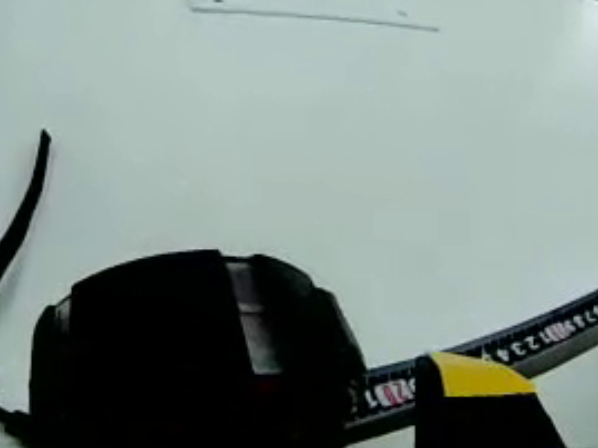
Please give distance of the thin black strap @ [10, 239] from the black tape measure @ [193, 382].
about 5.7 in
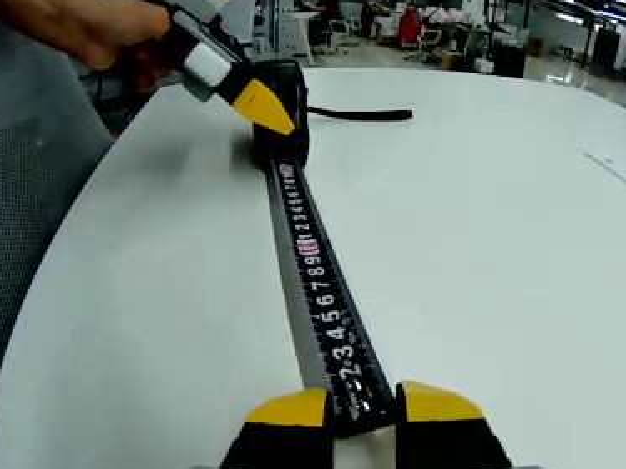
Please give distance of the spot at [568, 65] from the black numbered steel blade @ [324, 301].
about 249.5 in
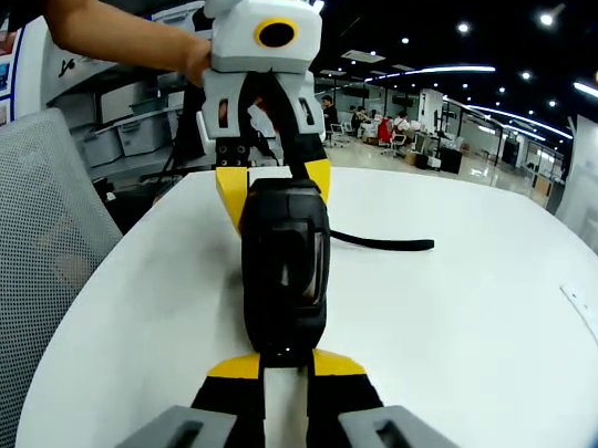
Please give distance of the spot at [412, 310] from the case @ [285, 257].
about 4.6 in
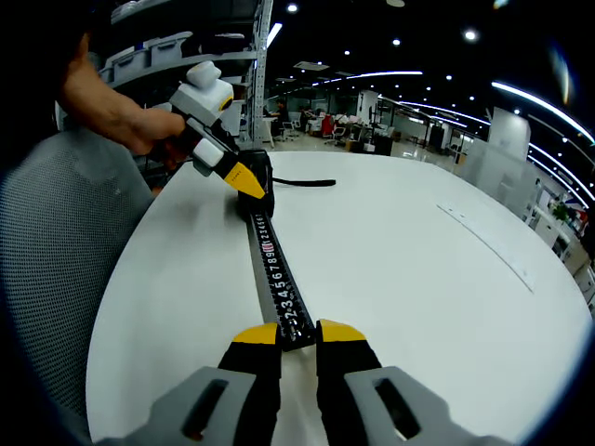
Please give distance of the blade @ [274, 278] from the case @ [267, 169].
about 5.7 in
